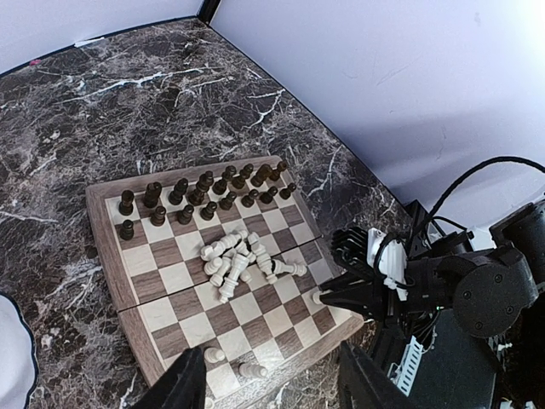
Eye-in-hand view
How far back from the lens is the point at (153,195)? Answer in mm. 295 millimeters.
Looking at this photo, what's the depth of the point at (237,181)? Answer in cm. 37.8 centimeters.
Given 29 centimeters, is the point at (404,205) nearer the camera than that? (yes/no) No.
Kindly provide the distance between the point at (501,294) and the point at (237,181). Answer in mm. 318 millimeters.
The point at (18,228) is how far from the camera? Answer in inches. 9.6 inches.
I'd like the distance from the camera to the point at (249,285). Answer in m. 0.327 meters.
